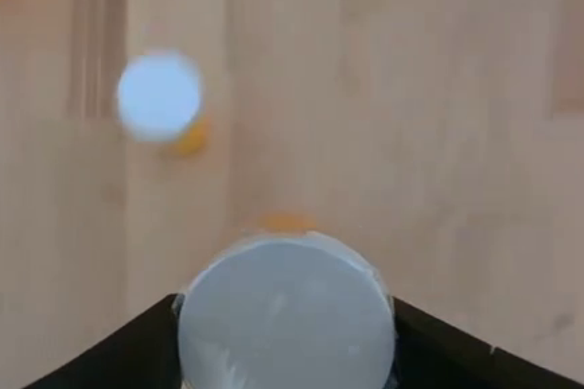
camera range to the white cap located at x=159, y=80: 133 mm.
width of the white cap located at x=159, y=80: 26 mm.
